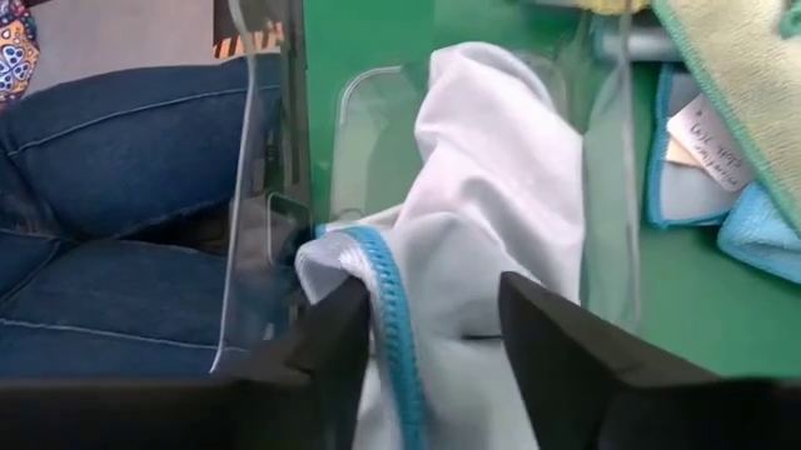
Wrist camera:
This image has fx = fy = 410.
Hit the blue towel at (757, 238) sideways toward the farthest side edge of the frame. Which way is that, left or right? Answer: Left.
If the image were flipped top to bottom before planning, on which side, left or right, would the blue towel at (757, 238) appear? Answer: Right.
